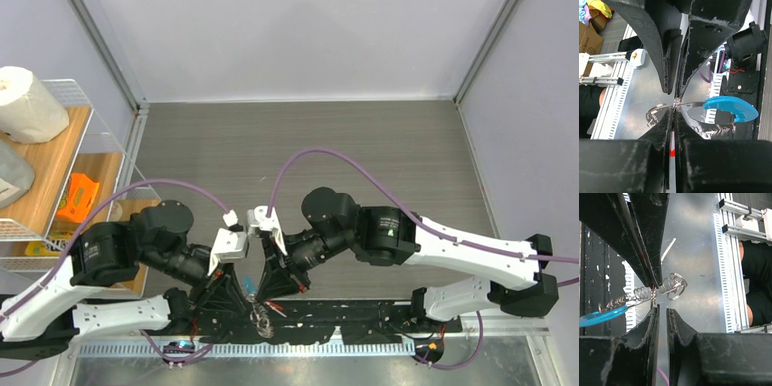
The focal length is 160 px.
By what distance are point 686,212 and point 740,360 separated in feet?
2.05

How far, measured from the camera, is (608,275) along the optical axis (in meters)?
0.42

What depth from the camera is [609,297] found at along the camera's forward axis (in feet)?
1.35

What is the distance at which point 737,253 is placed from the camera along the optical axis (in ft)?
2.26

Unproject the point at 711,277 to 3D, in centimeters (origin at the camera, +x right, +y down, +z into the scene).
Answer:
(13.1, -4.2, 59.2)

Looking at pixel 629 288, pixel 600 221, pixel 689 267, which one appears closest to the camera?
pixel 600 221

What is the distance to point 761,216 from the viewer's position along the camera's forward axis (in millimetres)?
767

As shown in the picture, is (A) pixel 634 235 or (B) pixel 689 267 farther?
(B) pixel 689 267

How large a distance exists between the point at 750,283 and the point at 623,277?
795mm

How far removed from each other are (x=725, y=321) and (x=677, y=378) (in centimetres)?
56.1

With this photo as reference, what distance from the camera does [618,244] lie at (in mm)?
83

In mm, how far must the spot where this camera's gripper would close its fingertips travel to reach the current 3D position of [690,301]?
389

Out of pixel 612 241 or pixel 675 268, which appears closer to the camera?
pixel 612 241

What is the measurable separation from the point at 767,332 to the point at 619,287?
1.969 feet

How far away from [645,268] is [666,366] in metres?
0.42

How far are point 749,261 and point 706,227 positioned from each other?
318 mm

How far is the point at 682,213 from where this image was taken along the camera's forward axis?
22.61 inches

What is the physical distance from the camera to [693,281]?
552mm

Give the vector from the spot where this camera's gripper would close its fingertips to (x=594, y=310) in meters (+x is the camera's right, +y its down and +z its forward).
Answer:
(-0.194, 0.036, 0.239)

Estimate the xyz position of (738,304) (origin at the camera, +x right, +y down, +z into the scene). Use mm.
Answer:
(252, 59, 642)

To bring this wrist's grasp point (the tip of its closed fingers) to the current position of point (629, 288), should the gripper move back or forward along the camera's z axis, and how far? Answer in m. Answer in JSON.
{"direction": "forward", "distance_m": 0.291}

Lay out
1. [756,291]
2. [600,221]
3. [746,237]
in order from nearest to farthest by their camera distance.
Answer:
[600,221], [746,237], [756,291]

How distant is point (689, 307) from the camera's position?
1.729ft

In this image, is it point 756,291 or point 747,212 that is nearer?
point 747,212

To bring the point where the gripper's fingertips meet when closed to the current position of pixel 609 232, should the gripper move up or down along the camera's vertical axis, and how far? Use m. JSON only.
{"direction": "up", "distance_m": 0.047}

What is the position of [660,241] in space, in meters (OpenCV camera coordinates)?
(-0.008, -0.027, 0.089)

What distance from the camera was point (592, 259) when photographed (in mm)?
404
